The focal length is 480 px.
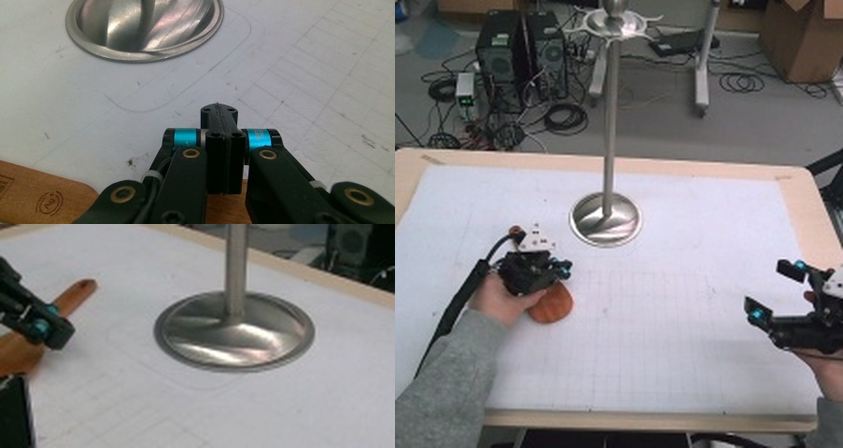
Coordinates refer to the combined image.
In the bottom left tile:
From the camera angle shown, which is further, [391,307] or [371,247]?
[371,247]

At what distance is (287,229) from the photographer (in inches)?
109.59

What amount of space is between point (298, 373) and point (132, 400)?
0.136m

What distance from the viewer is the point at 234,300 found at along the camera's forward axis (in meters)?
0.442

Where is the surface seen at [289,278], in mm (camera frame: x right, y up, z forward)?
(104, 64, 556)

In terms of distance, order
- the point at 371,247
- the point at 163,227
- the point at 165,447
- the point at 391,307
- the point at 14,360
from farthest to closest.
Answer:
the point at 371,247
the point at 163,227
the point at 391,307
the point at 14,360
the point at 165,447

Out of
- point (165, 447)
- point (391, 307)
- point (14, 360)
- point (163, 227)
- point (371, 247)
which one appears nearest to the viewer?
point (165, 447)

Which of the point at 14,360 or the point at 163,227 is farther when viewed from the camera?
the point at 163,227

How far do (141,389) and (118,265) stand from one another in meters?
0.262

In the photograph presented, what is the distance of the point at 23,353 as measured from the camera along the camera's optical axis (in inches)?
16.44

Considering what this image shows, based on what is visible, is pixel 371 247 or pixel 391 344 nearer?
pixel 391 344

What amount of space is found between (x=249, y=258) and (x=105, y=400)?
1.026 feet

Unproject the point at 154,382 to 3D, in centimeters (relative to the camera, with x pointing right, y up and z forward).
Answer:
(-3.5, -3.8, 38.7)

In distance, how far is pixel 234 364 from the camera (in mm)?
397

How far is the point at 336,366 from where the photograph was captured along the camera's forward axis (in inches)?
15.73

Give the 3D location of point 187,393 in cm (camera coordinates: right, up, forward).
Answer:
(-0.8, -4.5, 37.2)

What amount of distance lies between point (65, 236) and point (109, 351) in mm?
337

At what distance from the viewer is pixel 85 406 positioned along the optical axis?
14.21 inches

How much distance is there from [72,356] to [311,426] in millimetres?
216

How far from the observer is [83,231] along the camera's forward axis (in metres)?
0.716

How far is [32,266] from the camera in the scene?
0.606 m

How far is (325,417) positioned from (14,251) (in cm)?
49.4

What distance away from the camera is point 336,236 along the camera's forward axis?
1796 millimetres
